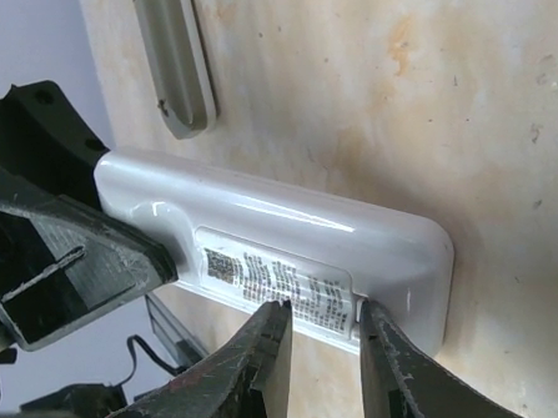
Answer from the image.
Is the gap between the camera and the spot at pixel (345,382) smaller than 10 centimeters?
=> No
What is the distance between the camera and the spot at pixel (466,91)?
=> 12.7 centimeters
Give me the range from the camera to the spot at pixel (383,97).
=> 15.9 centimeters
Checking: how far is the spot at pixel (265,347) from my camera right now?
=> 10.7 centimeters
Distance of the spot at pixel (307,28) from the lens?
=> 19.0 centimeters
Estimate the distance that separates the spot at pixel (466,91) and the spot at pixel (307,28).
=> 8.0 centimeters
